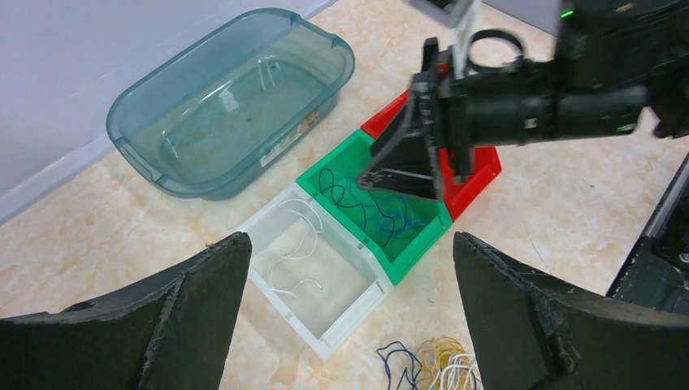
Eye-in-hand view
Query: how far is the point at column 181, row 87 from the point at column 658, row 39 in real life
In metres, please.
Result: 0.622 metres
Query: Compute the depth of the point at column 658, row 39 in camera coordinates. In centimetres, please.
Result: 17.8 centimetres
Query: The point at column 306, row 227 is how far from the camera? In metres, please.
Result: 0.508 metres
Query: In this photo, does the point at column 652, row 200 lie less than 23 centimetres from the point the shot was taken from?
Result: no
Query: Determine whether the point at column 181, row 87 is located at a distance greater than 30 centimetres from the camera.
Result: yes
